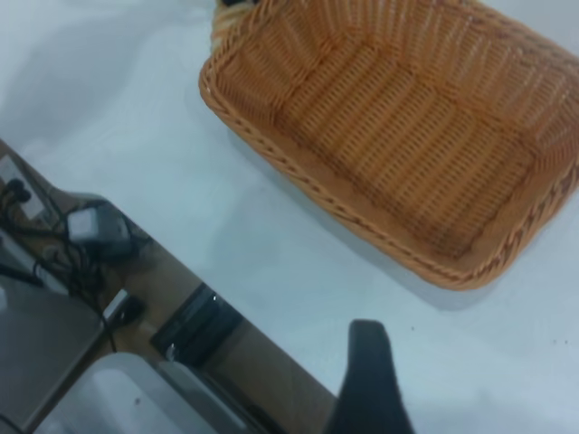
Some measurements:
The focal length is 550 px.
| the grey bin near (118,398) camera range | 31.8in. |
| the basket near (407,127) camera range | 19.7in. |
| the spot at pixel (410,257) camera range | 15.4in. |
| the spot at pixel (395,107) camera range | 20.0in. |
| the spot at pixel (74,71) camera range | 24.0in. |
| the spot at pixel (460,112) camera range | 19.6in. |
